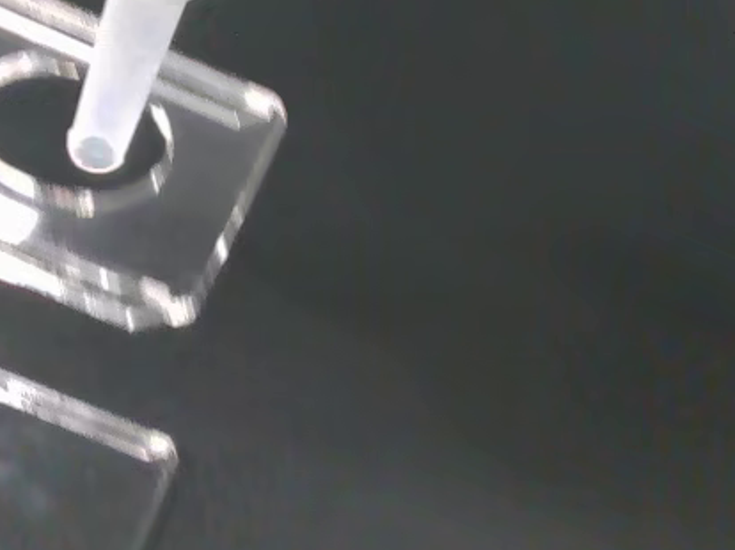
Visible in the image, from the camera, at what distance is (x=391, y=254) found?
1.708ft

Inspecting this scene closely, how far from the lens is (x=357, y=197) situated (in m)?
0.54

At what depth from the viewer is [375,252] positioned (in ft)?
1.70

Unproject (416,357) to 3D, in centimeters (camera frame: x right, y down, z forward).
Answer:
(2.2, 3.7, 48.4)

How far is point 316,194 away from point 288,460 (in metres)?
0.15

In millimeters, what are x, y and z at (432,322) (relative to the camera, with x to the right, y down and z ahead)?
(30, 22, 501)

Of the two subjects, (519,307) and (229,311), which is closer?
(229,311)

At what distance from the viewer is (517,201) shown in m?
0.57

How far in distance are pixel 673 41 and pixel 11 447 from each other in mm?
513

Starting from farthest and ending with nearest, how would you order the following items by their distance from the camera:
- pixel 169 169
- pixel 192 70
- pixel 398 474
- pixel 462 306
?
1. pixel 462 306
2. pixel 398 474
3. pixel 192 70
4. pixel 169 169

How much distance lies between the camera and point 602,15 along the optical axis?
28.29 inches

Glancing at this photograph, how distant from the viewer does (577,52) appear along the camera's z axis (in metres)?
0.68

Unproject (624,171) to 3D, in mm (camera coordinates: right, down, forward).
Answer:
(143, -58, 620)

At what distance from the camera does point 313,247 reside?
1.666 feet

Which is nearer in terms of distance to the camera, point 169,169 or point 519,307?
point 169,169

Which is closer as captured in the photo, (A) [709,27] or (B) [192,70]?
(B) [192,70]

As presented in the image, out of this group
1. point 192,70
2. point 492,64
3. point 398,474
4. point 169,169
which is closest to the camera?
point 169,169

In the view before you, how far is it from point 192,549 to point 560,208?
0.935 feet

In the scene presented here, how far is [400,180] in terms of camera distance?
55.7 centimetres

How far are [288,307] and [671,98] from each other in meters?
0.32

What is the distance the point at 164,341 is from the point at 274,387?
50 mm

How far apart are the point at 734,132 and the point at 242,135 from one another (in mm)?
486

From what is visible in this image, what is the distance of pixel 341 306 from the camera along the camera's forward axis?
490 mm
